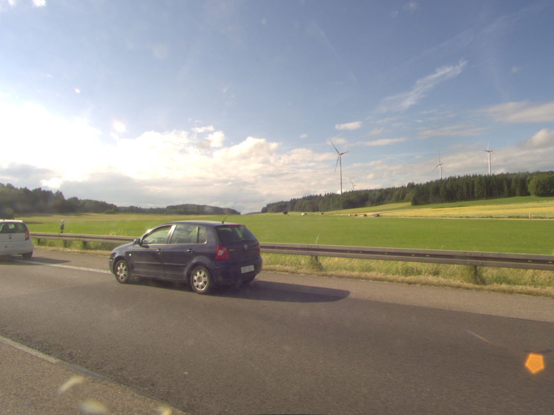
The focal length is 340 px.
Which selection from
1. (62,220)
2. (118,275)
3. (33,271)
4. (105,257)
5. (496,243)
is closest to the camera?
(118,275)

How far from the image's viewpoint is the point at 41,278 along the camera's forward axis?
8735mm

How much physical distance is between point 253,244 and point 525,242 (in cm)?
3819

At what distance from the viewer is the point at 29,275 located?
9.23 metres

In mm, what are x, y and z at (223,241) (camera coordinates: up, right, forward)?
(-661, -1070, 6853)

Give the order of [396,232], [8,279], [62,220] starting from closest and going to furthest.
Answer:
1. [8,279]
2. [62,220]
3. [396,232]

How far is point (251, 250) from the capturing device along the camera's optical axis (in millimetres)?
7288

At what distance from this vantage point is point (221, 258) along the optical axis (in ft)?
21.8

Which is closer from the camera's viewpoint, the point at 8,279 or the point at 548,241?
the point at 8,279

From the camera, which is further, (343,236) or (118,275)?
(343,236)

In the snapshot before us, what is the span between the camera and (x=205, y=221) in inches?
304

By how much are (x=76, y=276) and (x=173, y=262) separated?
3654 millimetres

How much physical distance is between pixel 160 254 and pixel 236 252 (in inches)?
70.6

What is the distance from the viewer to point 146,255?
761cm

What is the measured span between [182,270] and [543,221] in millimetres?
88896

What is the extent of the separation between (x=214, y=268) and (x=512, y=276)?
365 inches

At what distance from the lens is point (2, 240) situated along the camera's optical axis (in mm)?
12426

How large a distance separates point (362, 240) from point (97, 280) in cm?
3675

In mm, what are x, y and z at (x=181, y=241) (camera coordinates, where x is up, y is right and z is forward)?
(-725, -2110, 7559)

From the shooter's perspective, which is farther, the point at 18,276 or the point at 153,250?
the point at 18,276

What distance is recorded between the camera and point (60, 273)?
9.48 metres

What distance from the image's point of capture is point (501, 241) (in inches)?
1432

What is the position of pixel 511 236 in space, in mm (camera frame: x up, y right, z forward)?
(-3499, 29206, 41463)
